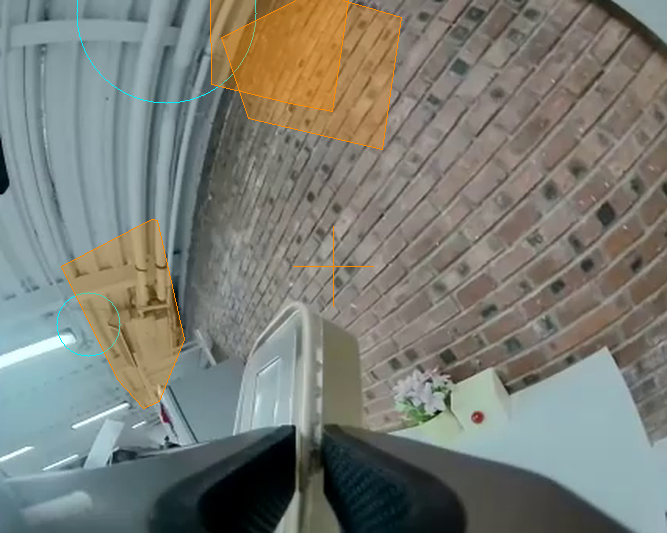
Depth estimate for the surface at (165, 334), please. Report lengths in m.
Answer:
Approx. 2.544 metres
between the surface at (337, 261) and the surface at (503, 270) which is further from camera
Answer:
The surface at (337, 261)
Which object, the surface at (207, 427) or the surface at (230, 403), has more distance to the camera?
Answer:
The surface at (230, 403)
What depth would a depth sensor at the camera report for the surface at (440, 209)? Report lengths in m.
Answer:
Approx. 0.603 metres
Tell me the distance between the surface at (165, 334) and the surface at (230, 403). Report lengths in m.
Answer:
Approx. 2.099 metres
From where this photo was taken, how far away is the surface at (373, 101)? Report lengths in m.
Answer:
Approx. 0.657 metres
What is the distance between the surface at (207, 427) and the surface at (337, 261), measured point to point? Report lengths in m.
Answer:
Approx. 1.147 metres
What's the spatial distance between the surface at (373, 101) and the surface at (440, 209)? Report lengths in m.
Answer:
Approx. 0.377 metres
